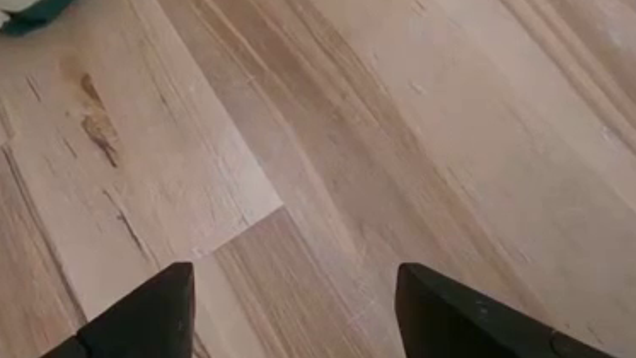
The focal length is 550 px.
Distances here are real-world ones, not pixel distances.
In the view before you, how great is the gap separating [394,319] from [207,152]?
3.72 inches

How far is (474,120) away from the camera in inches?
7.72

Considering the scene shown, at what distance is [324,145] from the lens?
0.672 feet

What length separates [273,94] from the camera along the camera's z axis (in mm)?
216

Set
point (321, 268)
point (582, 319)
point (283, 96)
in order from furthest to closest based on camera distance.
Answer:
point (283, 96), point (321, 268), point (582, 319)

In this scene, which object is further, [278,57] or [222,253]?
[278,57]

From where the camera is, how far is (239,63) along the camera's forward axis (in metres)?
0.224

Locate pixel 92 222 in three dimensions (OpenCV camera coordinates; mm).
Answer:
(-93, 18, 216)

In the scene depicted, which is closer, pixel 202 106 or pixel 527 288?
pixel 527 288

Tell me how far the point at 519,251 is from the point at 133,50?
17.6cm

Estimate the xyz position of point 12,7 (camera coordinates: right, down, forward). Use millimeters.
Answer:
(-139, -78, 235)

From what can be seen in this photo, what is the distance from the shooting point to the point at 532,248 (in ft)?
0.590

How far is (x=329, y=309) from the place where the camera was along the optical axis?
0.186m

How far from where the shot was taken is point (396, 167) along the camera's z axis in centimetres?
19.7

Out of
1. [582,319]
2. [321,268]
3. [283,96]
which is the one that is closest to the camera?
[582,319]

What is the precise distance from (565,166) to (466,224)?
3.6cm

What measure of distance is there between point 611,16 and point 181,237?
0.554ft

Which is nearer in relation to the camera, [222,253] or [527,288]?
[527,288]

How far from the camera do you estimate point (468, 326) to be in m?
0.080

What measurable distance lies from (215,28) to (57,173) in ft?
0.305

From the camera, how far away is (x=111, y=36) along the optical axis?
24.4 centimetres

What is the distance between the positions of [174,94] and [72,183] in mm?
58

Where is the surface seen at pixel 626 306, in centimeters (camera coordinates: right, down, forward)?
(8.9, 3.7, 17.0)
